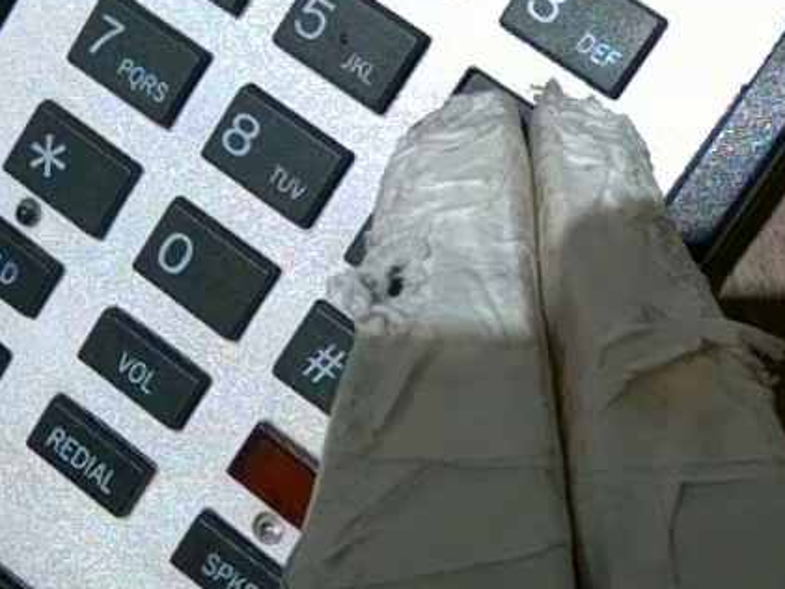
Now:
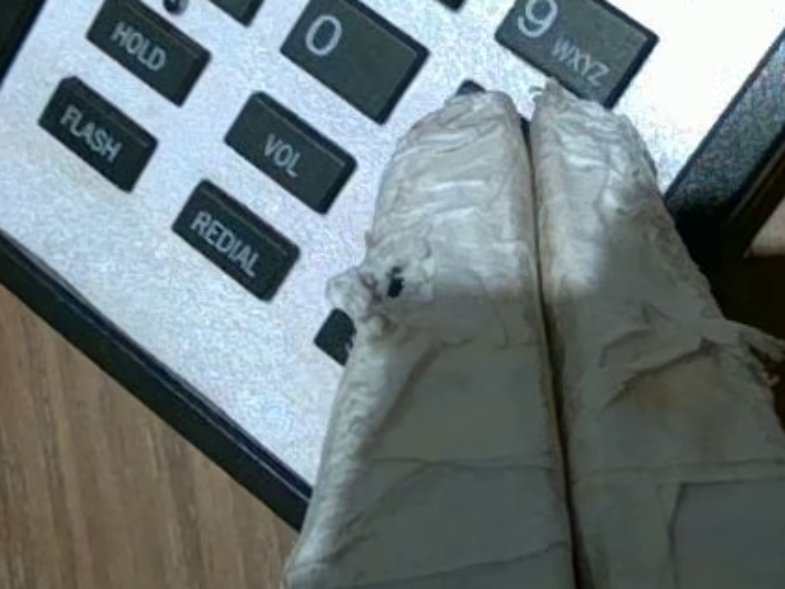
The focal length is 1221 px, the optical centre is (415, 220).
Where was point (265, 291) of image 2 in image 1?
[122, 507]
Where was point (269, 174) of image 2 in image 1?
[121, 390]
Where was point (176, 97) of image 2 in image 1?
[27, 308]
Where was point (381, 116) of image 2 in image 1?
[231, 331]
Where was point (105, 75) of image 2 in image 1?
out of view
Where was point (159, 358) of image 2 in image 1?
[11, 569]
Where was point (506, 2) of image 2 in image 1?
[352, 222]
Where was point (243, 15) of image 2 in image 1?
[94, 228]
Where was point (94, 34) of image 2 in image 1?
out of view
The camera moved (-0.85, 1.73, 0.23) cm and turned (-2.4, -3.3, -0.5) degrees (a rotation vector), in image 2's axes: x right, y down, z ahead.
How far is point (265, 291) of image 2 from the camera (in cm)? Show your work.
Match in image 1: (122, 507)
Lens distortion: small
With the camera's turn undone = (122, 507) rotated by (2.4, 3.3, 0.5) degrees = (195, 448)
Parallax in y = 448 - 291 = 157 px
Pixels from centre = 448 - 220 = 228 px
Depth = (focal length × move down - pixels from centre × move ahead) / parallax = (1221 × 1.73 - 228 × 0.23) / 157 = (2112.33 - 52.44) / 157 = 2059.89 / 157 = 13.1 cm
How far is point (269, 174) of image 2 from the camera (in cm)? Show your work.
Match in image 1: (121, 390)
Lens distortion: small
With the camera's turn undone = (121, 390) rotated by (2.4, 3.3, 0.5) degrees = (194, 334)
Parallax in y = 334 - 174 = 160 px
Pixels from centre = 334 - 220 = 114 px
Depth = (focal length × move down - pixels from centre × move ahead) / parallax = (1221 × 1.73 - 114 × 0.23) / 160 = (2112.33 - 26.22) / 160 = 2086.11 / 160 = 13.0 cm
